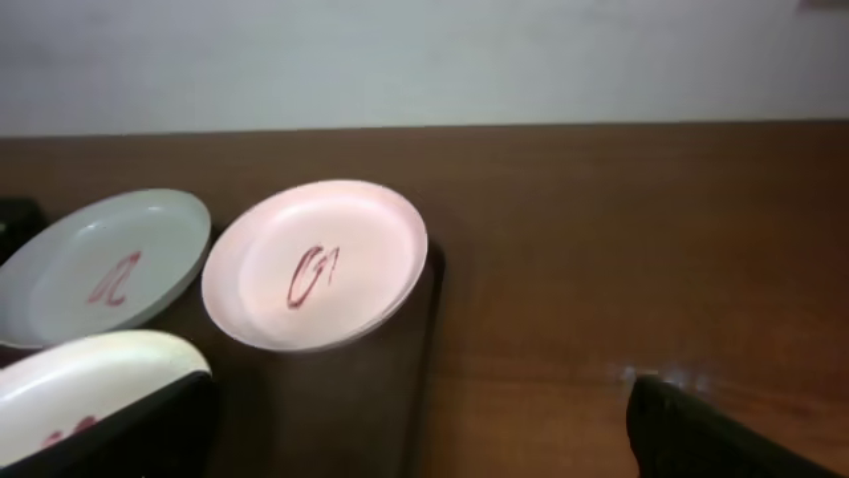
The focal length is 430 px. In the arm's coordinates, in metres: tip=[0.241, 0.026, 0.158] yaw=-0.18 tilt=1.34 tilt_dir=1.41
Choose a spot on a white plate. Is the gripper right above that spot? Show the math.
White plate: pixel (316, 260)
Spot straight below the gripper: below the picture
Error right in the picture ≈ -0.106 m
Error up in the picture ≈ 0.231 m
Picture right, in the arm's axes = (cos(yaw), sin(yaw)) = (cos(-0.18), sin(-0.18)) = (0.984, -0.179)
Picture up, in the arm's axes = (-sin(yaw), cos(yaw)) = (0.179, 0.984)
Move = error right * picture right + error up * picture up = -0.106 * (0.984, -0.179) + 0.231 * (0.179, 0.984) = (-0.063, 0.246) m
Goal = tip + move = (0.241, 0.026) + (-0.063, 0.246) = (0.178, 0.272) m
Length of the move = sqrt((-0.063)^2 + 0.246^2) = 0.254 m
Lined up (within 0.02 m)? 0.254 >= 0.02, so no
